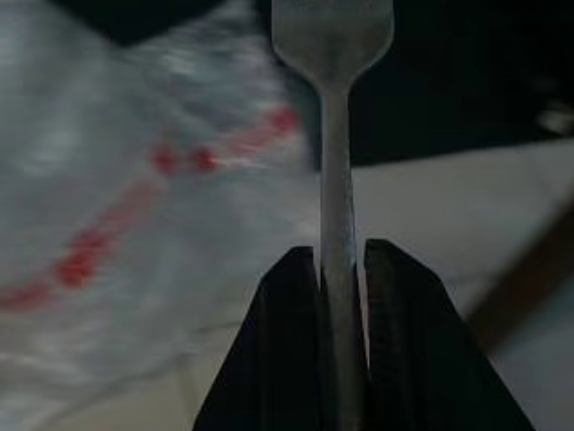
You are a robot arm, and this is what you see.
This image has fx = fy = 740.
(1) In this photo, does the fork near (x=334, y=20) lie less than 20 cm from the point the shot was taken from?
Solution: yep
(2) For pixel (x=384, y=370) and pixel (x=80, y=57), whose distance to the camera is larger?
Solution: pixel (x=80, y=57)
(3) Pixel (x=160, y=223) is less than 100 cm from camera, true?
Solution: yep
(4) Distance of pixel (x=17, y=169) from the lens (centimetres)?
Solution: approx. 59.9 cm
